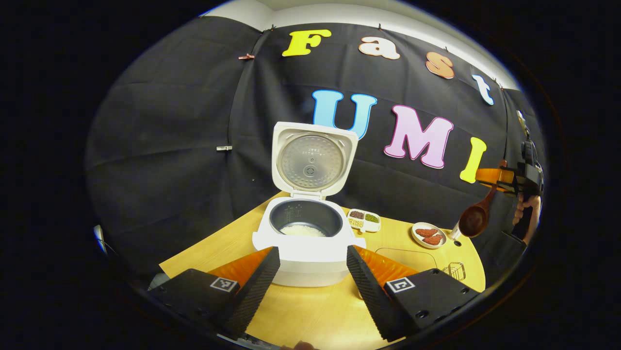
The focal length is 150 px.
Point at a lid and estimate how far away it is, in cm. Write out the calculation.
Pixel: (313, 148)
Edge pixels: (272, 155), (351, 164)
Apparent span = √((351 − 272)² + (164 − 155)²) = 80 px
Actual span ≈ 24.0 cm
Depth = focal length × actual span ÷ apparent span = 150 × 24.0 ÷ 80 = 45.0 cm
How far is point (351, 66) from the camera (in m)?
0.593
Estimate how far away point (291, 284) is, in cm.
28.1
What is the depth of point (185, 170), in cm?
62.2
